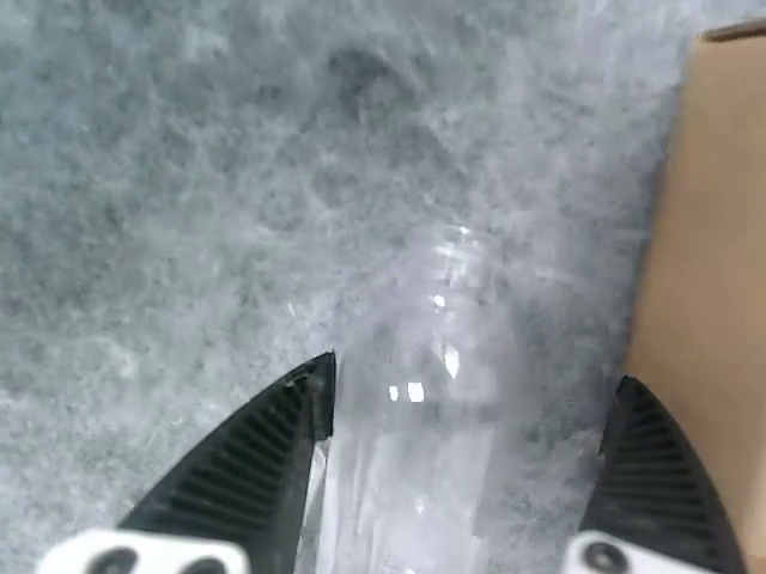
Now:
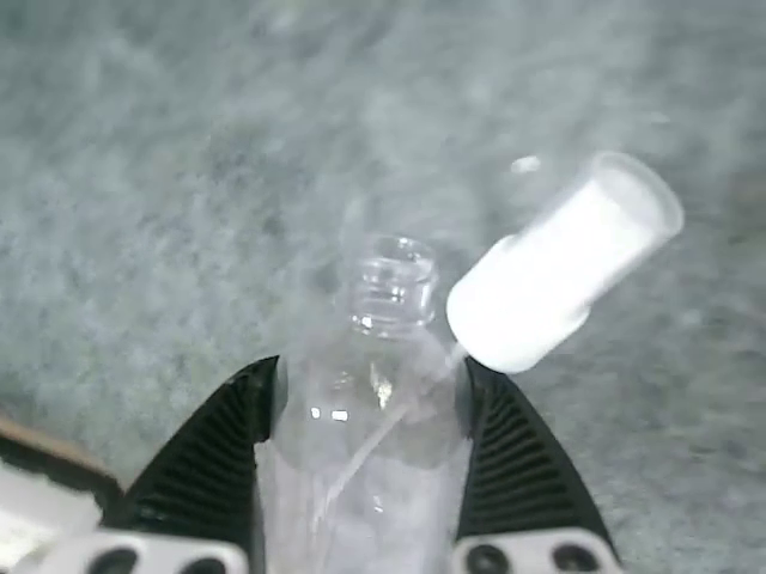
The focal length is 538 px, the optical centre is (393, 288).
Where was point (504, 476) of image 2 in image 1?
on the gripper
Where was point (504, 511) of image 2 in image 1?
on the gripper
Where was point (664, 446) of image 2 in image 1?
out of view
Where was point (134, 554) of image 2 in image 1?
on the gripper
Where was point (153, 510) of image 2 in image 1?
on the gripper
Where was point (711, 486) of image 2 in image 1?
out of view
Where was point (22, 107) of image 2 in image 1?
out of view
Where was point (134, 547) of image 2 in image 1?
on the gripper
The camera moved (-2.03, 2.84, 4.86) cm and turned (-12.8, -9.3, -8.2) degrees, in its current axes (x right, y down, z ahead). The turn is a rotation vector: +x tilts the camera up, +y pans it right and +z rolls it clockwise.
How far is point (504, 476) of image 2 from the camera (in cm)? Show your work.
Same point in image 1: it moves with the camera, so can't triangulate
Estimated depth ≈ 9.4 cm
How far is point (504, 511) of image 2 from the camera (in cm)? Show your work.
Same point in image 1: it moves with the camera, so can't triangulate
Estimated depth ≈ 8.7 cm
